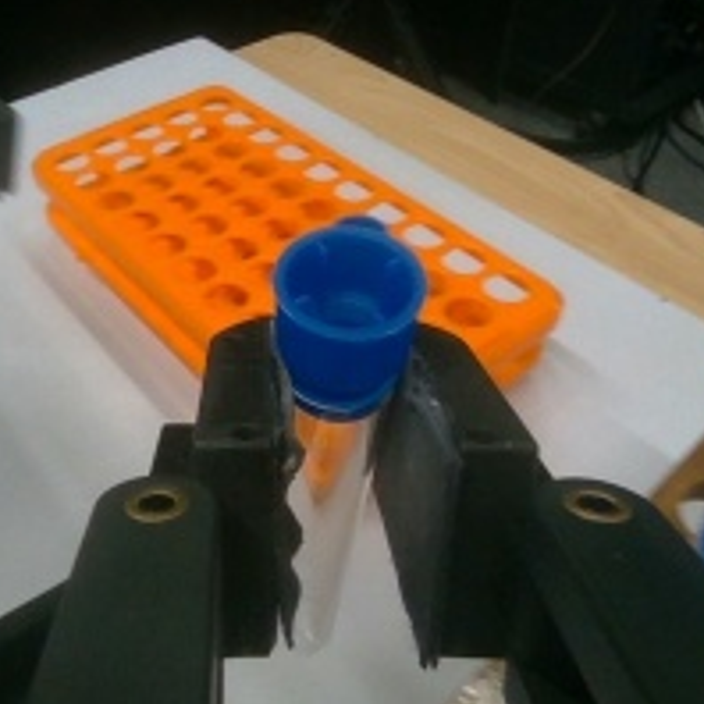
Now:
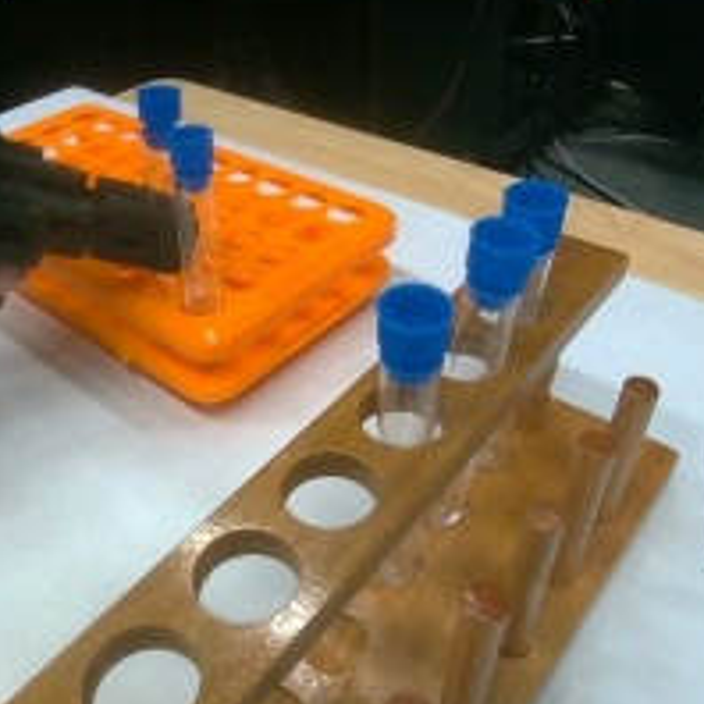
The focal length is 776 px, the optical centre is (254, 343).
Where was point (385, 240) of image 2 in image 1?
[549, 327]
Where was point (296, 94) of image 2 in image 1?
[422, 23]
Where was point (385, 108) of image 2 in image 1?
[517, 51]
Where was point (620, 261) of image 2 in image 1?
out of view
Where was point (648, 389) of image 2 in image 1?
out of view
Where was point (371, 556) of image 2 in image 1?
out of view
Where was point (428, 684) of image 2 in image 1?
out of view
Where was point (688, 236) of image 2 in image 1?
out of view
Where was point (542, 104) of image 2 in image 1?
[691, 63]
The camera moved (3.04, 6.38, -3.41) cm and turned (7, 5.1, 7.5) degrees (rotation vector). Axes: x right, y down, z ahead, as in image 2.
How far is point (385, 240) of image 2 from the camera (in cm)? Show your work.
Match in image 1: (549, 327)
Lens distortion: small
Corrected for the turn = (549, 327) rotated by (-7, -5.1, -7.5) degrees = (475, 388)
Shift in y = 388 - 240 = 148 px
Pixels from centre = 388 - 343 = 45 px
Depth = (focal length × move down - pixels from centre × move ahead) / shift = (776 × 6.38 - 45 × (-3.41)) / 148 = (4950.88 - (-153.45)) / 148 = 5104.33 / 148 = 34.5 cm
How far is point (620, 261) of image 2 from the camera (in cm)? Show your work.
Match in image 1: out of view, so can't triangulate
Depth ≈ 24.3 cm
